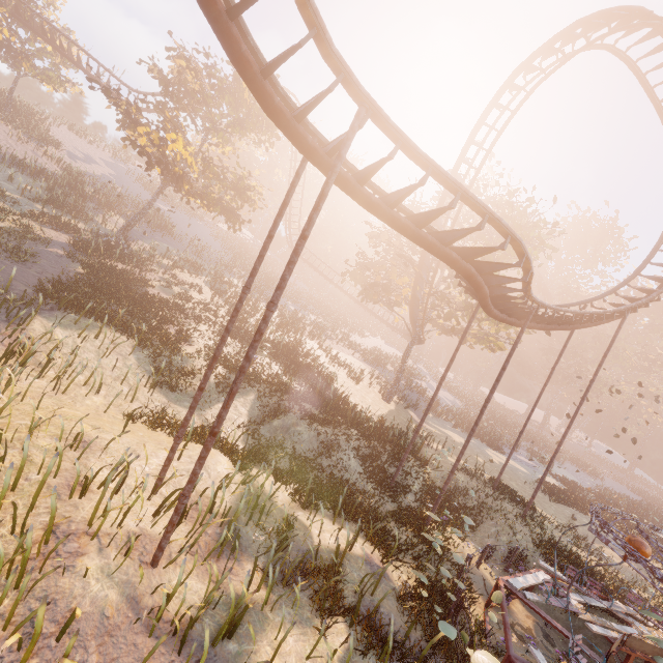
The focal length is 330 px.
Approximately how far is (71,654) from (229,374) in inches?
472

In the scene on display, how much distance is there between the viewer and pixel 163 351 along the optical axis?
14.9 meters

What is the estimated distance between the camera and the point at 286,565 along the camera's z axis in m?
7.87

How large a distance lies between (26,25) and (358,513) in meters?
46.5

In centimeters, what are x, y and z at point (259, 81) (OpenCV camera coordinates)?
(-126, -438, 581)

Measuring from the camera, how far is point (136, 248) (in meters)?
25.2

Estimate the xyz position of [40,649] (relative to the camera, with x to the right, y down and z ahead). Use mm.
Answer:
(-3979, 4348, 4539)

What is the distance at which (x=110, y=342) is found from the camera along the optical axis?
12.9 metres

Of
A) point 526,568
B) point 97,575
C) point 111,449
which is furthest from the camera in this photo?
point 526,568

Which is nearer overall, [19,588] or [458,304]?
[19,588]

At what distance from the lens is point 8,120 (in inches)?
1249

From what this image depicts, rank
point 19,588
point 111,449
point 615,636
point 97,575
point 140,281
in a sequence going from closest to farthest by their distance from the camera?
point 19,588 < point 97,575 < point 111,449 < point 615,636 < point 140,281

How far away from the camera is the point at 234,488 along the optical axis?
994 centimetres

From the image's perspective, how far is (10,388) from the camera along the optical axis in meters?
9.50

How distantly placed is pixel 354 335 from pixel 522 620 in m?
39.4

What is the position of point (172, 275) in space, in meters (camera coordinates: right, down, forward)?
(-12.61, -4.48, 26.28)

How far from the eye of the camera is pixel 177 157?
63.1 ft

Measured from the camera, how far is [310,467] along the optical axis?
13695mm

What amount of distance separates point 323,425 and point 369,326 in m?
47.3

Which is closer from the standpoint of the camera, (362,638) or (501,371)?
(362,638)

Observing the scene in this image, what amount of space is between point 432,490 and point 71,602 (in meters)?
14.6

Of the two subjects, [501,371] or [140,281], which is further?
[140,281]

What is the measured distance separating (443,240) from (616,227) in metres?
66.8
